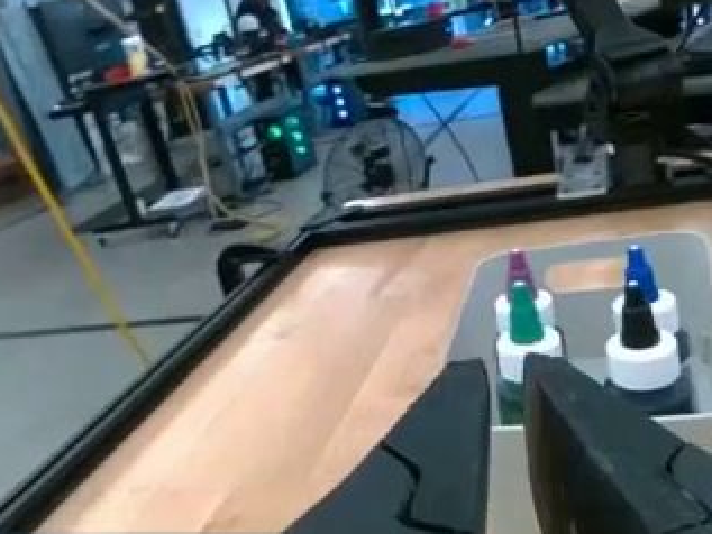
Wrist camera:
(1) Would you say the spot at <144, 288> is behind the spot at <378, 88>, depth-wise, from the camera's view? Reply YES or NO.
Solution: YES.
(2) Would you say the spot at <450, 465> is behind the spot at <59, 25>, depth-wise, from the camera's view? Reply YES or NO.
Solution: NO.
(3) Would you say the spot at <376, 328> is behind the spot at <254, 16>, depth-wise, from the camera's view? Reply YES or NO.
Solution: NO.
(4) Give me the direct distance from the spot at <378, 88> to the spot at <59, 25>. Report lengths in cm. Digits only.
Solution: 380
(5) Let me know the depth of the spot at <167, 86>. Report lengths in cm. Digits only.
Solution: 456
